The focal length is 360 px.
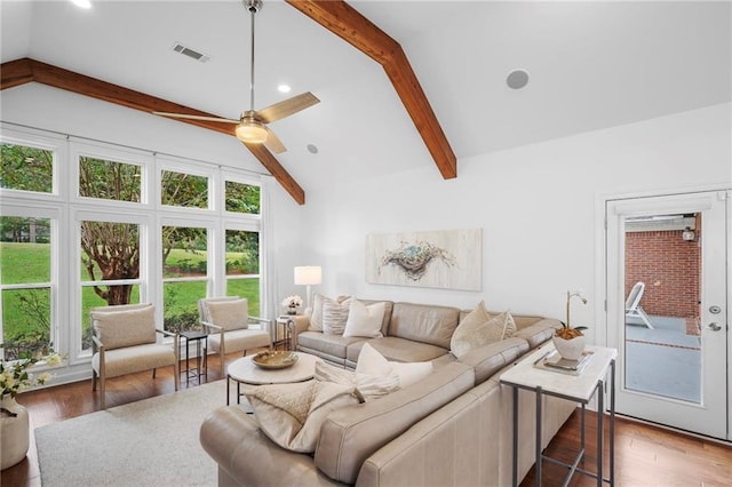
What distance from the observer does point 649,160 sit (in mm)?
3111

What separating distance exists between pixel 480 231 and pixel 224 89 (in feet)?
11.3

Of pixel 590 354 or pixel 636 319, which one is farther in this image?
pixel 636 319

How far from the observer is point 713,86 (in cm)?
274

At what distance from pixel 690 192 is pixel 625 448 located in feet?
6.90

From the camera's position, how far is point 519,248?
12.7 feet

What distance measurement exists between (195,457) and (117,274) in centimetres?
303

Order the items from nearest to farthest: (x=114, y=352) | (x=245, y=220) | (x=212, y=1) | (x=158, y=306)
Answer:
(x=212, y=1) < (x=114, y=352) < (x=158, y=306) < (x=245, y=220)

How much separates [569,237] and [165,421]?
13.4 feet

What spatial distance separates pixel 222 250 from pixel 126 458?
128 inches

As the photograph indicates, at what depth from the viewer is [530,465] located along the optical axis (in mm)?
2328

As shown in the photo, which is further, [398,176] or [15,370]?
[398,176]

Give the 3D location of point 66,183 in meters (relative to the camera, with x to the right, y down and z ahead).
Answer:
(-3.42, -0.69, 4.09)

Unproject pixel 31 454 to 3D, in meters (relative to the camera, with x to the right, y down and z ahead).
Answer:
(-2.45, 1.55, 2.62)

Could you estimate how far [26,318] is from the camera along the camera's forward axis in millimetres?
3928

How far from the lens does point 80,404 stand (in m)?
3.48

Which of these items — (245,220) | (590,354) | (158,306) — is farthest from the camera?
(245,220)

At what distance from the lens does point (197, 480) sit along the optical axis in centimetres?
231

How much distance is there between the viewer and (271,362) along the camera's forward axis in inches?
118

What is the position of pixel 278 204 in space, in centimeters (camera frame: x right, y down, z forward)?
(-151, -68, 618)

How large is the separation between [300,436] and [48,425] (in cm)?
305

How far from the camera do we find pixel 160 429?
296cm
